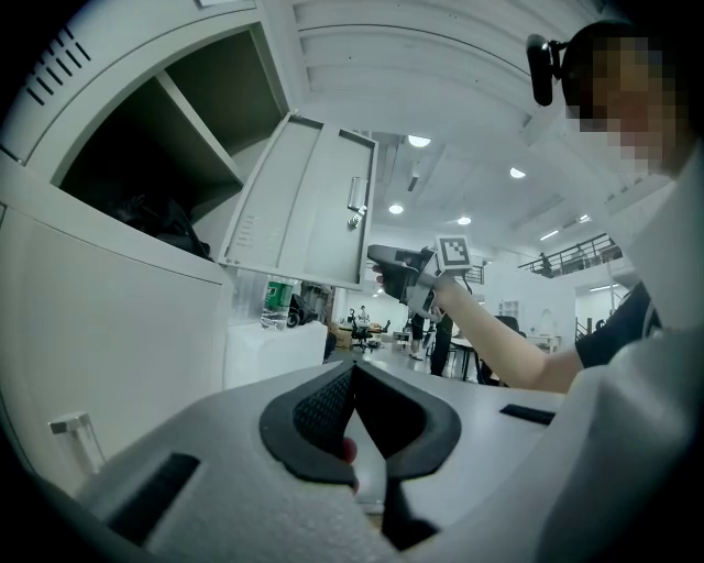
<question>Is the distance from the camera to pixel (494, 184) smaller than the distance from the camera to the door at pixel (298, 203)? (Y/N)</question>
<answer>N</answer>
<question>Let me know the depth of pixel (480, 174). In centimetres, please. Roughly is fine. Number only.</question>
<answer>323</answer>
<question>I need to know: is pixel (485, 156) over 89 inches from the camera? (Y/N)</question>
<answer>N</answer>
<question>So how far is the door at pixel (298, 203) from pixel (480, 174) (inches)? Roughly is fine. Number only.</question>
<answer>202</answer>
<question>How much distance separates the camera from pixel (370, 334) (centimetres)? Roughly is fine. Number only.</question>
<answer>461</answer>
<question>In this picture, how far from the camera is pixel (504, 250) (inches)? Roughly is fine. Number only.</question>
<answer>214</answer>
